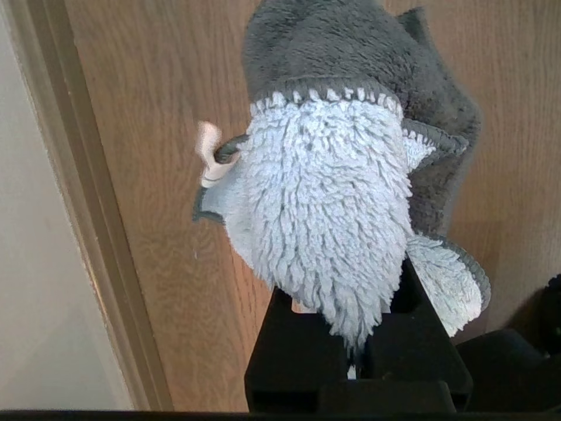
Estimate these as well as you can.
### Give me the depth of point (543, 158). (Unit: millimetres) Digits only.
433

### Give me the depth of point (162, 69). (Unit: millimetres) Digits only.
414

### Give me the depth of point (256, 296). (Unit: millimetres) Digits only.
543

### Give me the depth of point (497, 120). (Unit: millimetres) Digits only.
419

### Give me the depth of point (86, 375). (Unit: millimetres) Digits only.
466

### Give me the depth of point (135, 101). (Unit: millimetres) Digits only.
430

